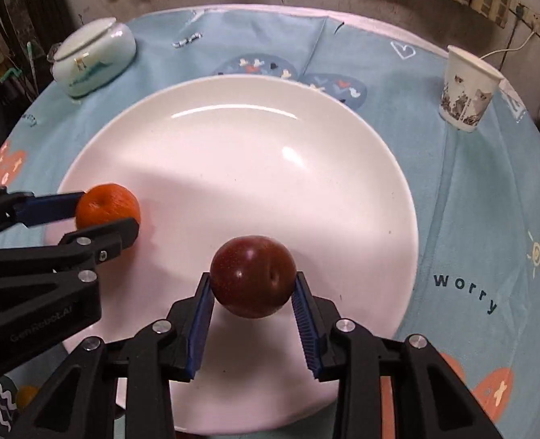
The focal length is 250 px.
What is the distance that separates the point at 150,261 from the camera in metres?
0.15

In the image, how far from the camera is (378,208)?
150mm

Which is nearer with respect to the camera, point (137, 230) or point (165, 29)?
point (137, 230)

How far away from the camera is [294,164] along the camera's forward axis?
179mm

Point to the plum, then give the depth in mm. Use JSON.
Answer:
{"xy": [253, 276], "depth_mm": 100}

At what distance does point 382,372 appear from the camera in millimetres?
65

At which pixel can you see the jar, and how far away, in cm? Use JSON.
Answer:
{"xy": [95, 56], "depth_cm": 20.7}

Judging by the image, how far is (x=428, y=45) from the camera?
27.7 centimetres

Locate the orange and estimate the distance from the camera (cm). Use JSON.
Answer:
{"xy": [107, 205], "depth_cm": 12.9}

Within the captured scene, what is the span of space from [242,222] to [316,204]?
51mm

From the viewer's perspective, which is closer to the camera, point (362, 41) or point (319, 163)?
point (319, 163)

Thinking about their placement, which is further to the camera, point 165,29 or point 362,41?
point 165,29

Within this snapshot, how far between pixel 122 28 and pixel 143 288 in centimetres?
35.4

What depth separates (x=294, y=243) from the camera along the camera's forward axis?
0.16 meters

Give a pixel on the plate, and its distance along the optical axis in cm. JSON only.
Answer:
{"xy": [258, 147], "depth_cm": 18.7}

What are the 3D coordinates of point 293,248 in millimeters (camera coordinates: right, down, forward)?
(15, 18, 155)

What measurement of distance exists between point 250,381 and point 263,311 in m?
0.05

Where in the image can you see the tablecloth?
(480,215)

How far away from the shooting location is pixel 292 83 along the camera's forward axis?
0.592ft

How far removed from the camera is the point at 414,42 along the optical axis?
0.911ft

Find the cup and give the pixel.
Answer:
[467, 90]

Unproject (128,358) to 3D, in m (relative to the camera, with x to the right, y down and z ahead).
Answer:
(-0.043, 0.043, 0.059)

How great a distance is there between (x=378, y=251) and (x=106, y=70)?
37.1 cm
